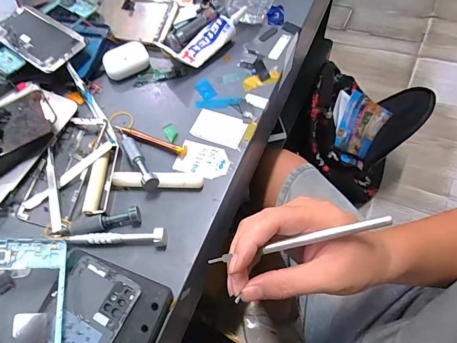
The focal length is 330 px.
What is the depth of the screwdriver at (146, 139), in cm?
38.0
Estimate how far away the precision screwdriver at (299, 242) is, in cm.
25.6
